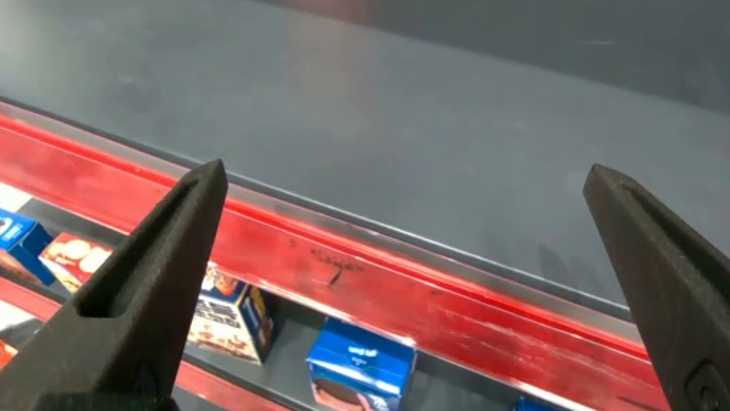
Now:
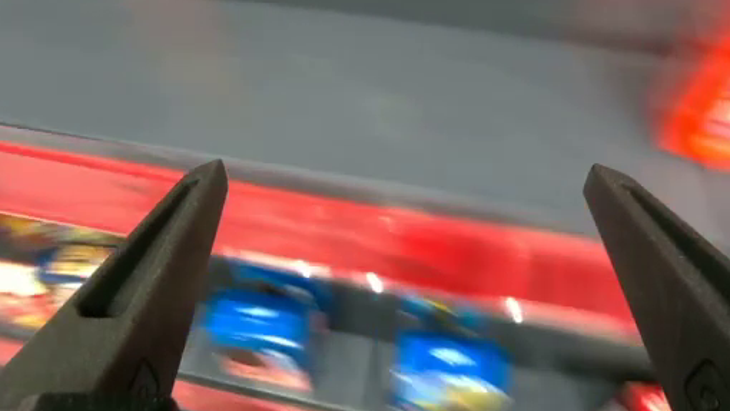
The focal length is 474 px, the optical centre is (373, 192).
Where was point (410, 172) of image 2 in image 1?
hidden
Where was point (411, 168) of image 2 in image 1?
hidden
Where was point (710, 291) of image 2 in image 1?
on the gripper
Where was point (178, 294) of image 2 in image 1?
on the gripper
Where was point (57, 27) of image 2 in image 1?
[248, 58]
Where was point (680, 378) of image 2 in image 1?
on the gripper
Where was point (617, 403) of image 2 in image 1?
out of view
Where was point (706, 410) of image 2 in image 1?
on the gripper
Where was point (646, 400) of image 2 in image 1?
out of view
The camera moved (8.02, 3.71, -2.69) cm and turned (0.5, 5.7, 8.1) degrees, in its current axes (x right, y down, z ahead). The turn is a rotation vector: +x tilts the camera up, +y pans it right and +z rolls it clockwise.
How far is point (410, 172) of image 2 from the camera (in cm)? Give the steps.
Same point in image 1: hidden, so can't triangulate
Estimated depth ≈ 20.9 cm
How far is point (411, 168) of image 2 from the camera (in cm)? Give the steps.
Same point in image 1: hidden, so can't triangulate
Estimated depth ≈ 21.1 cm
